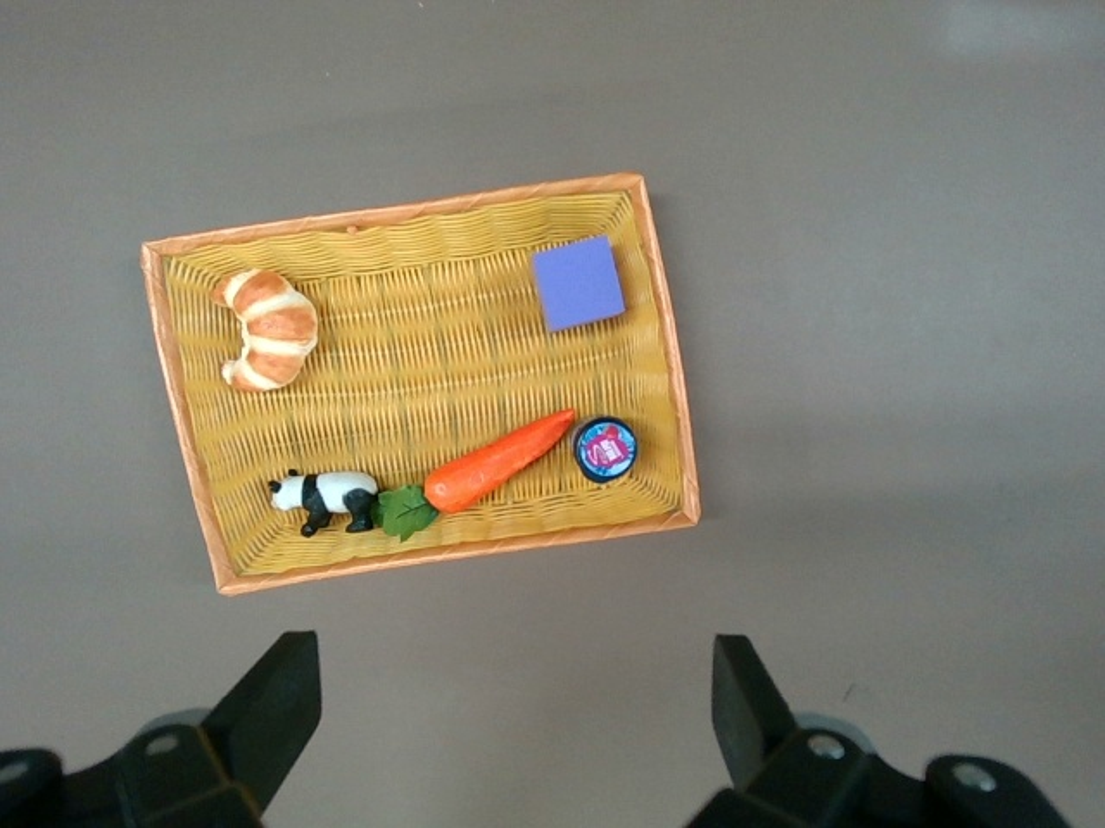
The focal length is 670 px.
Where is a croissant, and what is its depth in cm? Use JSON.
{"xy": [278, 318], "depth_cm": 52.8}
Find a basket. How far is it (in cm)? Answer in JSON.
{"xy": [435, 357], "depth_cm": 58.1}
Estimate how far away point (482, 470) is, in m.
0.56
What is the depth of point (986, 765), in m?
0.10
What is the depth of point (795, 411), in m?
0.60
